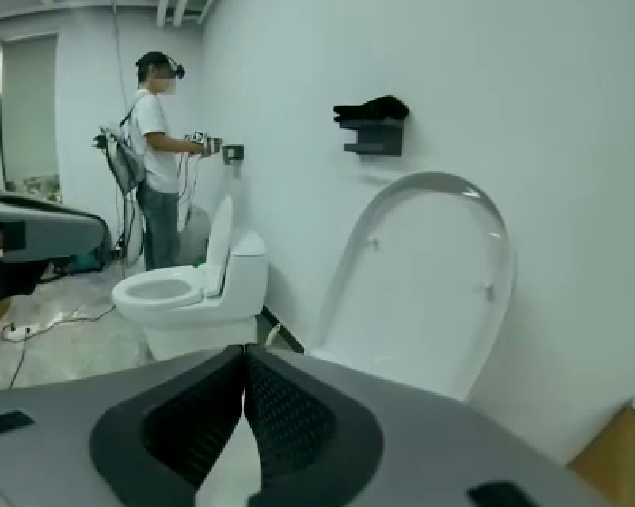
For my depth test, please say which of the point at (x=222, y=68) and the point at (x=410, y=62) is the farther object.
It's the point at (x=222, y=68).
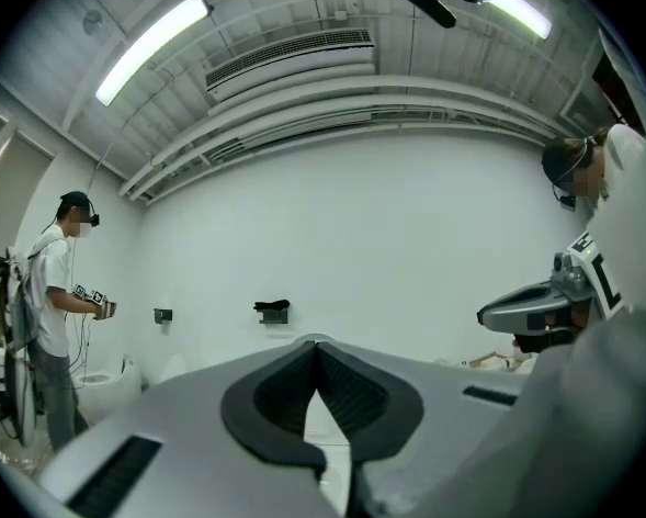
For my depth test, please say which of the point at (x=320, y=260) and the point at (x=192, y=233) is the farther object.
It's the point at (x=192, y=233).
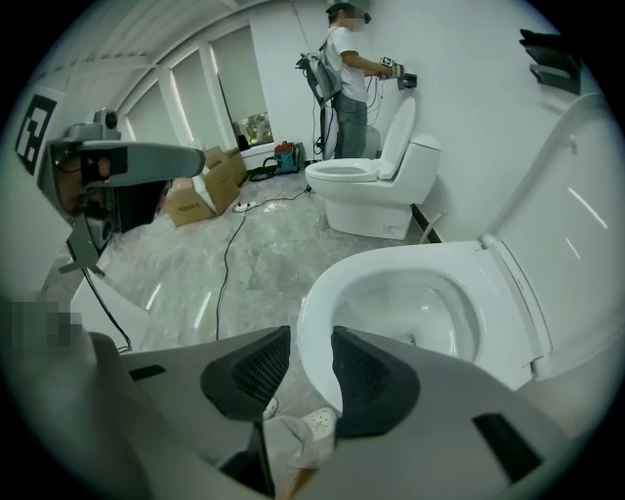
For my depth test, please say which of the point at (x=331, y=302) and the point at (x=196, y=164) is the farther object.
It's the point at (x=331, y=302).
